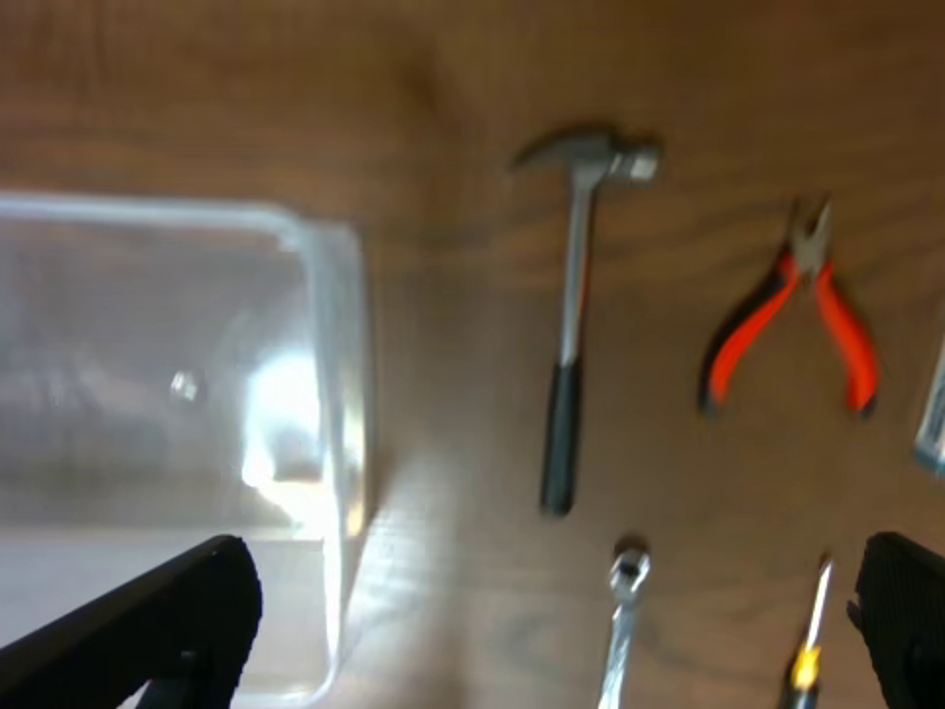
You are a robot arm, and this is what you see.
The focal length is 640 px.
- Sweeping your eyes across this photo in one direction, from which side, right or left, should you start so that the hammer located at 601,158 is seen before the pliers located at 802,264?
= left
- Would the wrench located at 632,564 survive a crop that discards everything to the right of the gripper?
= no
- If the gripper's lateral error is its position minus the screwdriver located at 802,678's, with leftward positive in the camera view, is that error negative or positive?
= positive
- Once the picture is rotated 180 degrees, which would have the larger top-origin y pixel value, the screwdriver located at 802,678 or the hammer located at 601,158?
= the hammer
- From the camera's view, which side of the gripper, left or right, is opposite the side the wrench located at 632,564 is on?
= left
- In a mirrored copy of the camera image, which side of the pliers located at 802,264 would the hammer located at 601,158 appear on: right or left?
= right
